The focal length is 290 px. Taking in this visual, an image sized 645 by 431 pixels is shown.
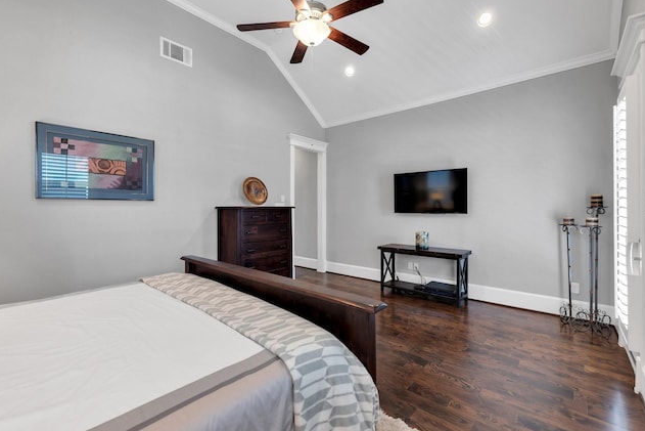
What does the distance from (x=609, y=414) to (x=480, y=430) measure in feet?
2.82

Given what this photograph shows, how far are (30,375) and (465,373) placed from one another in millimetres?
2476

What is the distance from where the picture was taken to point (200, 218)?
363cm

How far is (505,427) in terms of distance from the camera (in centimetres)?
166

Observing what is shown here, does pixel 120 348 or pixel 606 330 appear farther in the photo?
pixel 606 330

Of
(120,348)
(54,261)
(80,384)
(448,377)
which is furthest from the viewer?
(54,261)

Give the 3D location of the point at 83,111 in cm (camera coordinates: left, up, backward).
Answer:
(223, 97, -273)

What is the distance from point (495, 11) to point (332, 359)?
368cm

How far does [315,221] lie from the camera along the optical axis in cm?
613

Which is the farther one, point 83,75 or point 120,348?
point 83,75

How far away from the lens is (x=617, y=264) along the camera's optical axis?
2.71 m

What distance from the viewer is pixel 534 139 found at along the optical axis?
347 centimetres

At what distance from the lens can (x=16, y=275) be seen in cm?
242

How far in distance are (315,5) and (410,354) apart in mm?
2869

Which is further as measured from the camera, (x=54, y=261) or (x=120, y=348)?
(x=54, y=261)

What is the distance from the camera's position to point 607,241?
3021 millimetres

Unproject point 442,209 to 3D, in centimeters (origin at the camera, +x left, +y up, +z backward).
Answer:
(-169, 9, -412)

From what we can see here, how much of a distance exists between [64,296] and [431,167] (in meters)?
4.26

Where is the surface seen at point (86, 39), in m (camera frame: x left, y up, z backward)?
(2.22, 1.65, -2.75)

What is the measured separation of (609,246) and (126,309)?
430 cm

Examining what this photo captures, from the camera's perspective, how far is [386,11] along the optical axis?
332cm

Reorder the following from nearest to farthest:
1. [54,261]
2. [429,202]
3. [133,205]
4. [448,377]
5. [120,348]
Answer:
1. [120,348]
2. [448,377]
3. [54,261]
4. [133,205]
5. [429,202]

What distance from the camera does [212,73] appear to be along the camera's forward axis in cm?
374
